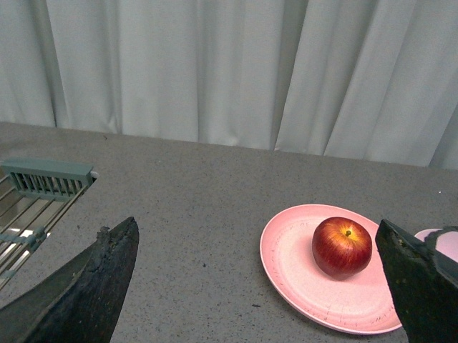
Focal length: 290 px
hand lateral shift for the apple	Right by 14.1 cm.
Tool tip up/down in camera frame to the apple	Down.
